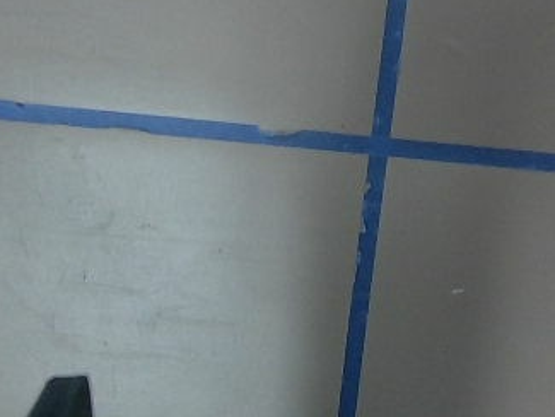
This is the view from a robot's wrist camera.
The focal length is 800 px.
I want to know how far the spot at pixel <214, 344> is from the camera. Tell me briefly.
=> Relative to the camera, the spot at pixel <214, 344> sits at a depth of 17.2 inches.
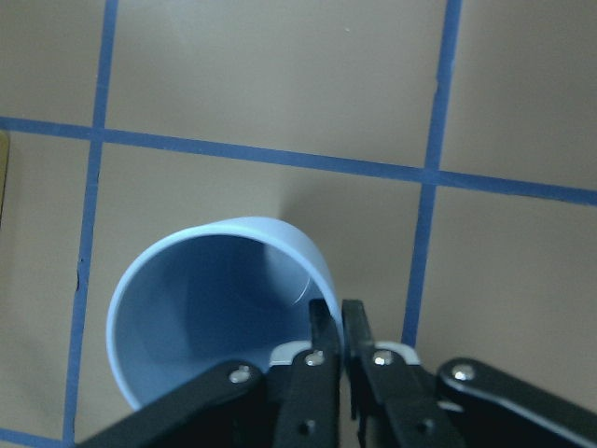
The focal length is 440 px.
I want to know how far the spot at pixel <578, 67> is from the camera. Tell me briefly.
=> Relative to the camera, the spot at pixel <578, 67> sits at a depth of 10.8 inches.
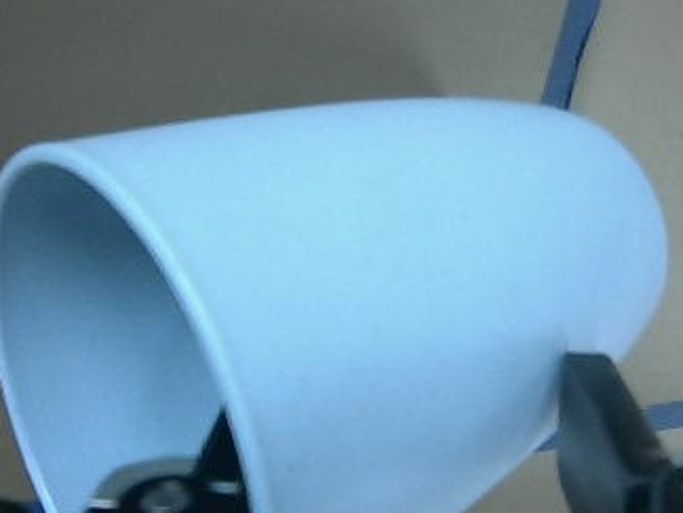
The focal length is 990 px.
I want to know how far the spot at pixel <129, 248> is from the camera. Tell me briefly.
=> Relative to the camera, the spot at pixel <129, 248> sits at a depth of 6.7 inches.
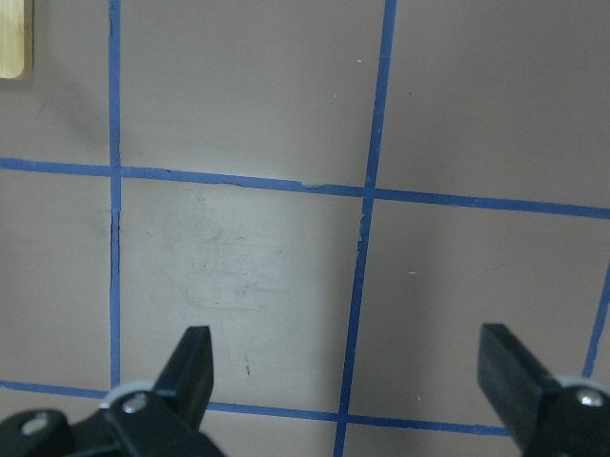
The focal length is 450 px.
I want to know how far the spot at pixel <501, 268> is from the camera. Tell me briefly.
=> Relative to the camera, the spot at pixel <501, 268> sits at a depth of 16.7 inches.
